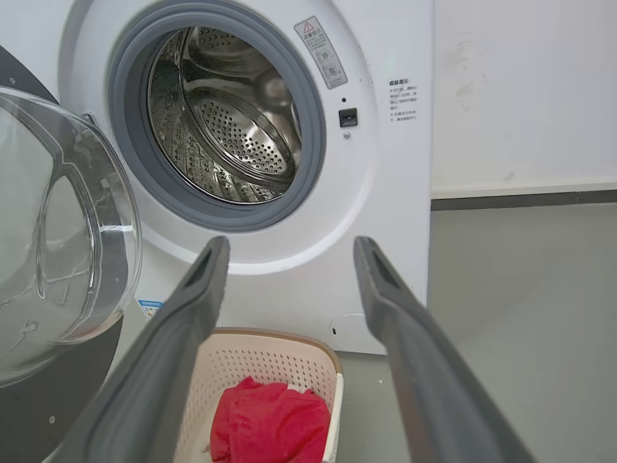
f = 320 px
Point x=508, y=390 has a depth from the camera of 56.1 cm.
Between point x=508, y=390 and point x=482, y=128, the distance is 66.6 cm.
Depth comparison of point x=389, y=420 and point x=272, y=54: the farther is point x=389, y=420.
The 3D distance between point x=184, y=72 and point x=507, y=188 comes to 95.8 cm.
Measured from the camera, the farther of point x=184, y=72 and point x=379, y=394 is point x=184, y=72.
